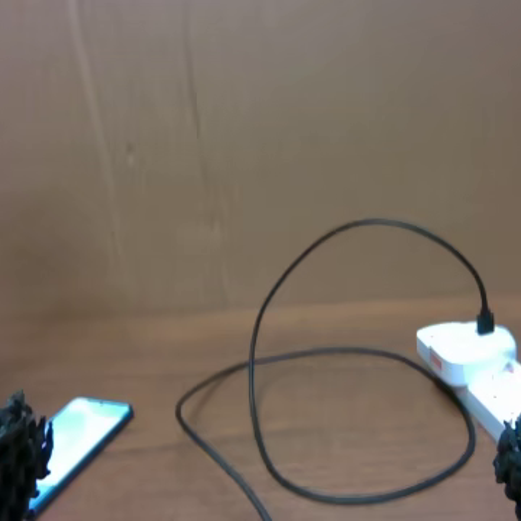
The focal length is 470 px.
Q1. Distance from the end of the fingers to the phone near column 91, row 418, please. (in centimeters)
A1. Approx. 41.1cm

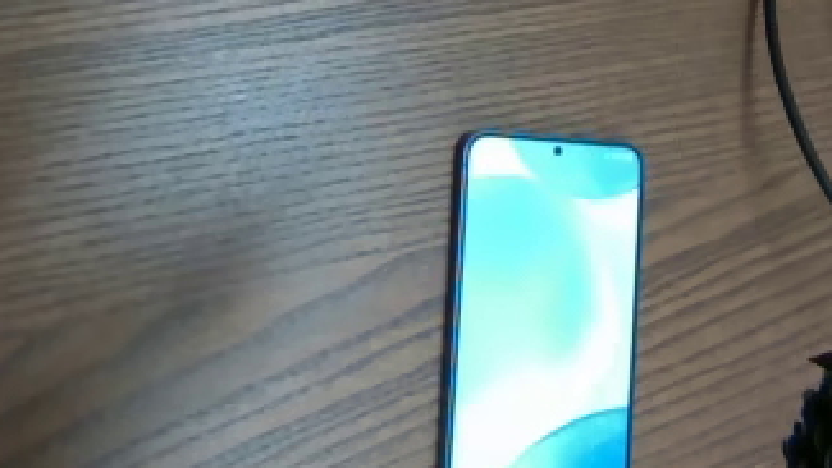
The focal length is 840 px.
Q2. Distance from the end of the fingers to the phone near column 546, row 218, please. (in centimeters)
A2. Approx. 22.6cm

